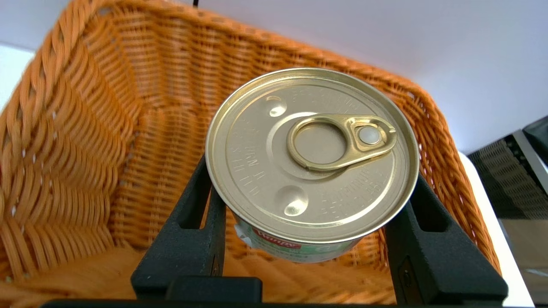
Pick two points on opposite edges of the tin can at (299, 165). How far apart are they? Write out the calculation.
Actual span ≈ 7.0 cm
Edges: (225, 202), (403, 114)
Span in pixels = sqrt((403 - 225)^2 + (202 - 114)^2) = 199 px
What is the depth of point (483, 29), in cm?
22.6
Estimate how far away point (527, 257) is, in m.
1.348
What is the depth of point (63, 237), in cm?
13.7
